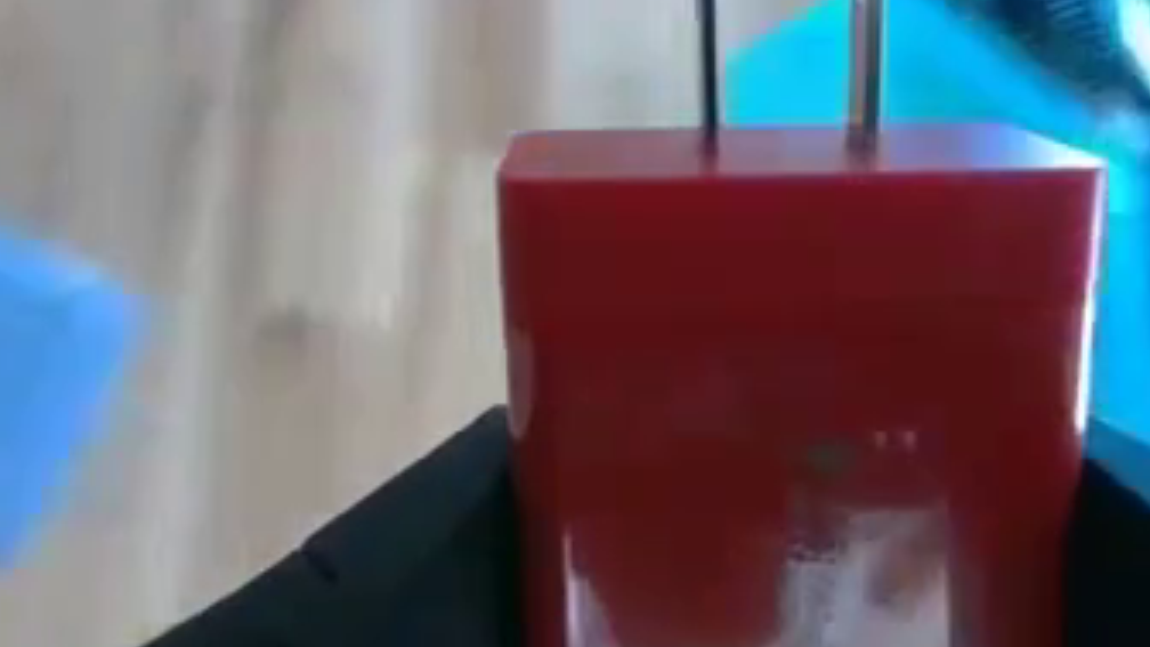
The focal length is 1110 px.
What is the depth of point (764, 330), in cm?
8.3
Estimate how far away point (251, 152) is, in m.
0.238
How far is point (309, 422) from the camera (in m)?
0.238
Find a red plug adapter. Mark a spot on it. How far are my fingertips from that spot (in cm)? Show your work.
Where the fingertips would meet: at (802, 442), depth: about 10.9 cm
Red plug adapter: at (806, 460), depth: about 8.5 cm
Ahead = object depth - fingertip depth = 8.5 - 10.9 = -2.4 cm
Right of the fingertips: about -0.2 cm
Down from the fingertips: about -0.3 cm
Total distance = sqrt(ahead^2 + right^2 + down^2) = sqrt((-2.4)^2 + (-0.2)^2 + (-0.3)^2) = 2.4 cm
